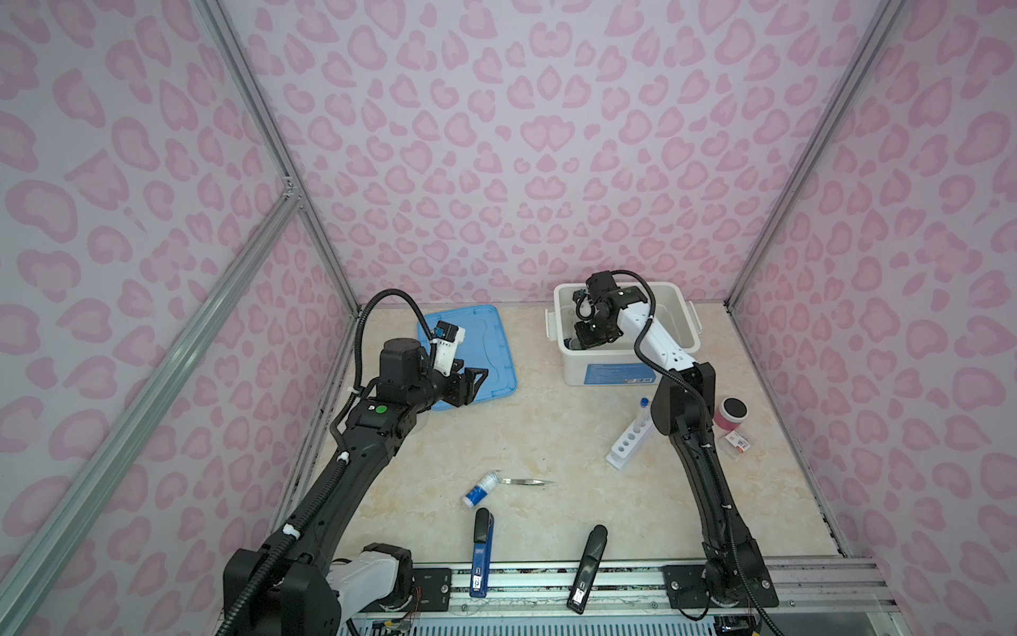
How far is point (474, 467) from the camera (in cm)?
90.4
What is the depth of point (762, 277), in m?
1.13
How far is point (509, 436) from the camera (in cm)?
95.5
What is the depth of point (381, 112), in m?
0.85
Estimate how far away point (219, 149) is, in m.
0.74
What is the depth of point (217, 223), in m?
0.73
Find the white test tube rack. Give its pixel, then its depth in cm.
(621, 451), 87.7 cm
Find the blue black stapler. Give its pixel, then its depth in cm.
(483, 518), 78.5 cm
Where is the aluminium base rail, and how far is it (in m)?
(800, 582), 0.756 m
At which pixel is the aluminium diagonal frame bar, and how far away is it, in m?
(288, 203), 0.895 m
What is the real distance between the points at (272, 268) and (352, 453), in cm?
60.1
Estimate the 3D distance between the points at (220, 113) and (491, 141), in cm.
51.8
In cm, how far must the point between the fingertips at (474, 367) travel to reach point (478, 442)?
23.5
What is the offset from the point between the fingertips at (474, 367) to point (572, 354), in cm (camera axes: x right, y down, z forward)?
21.3, -2.1, 12.0
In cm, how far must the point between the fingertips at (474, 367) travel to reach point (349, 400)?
25.3
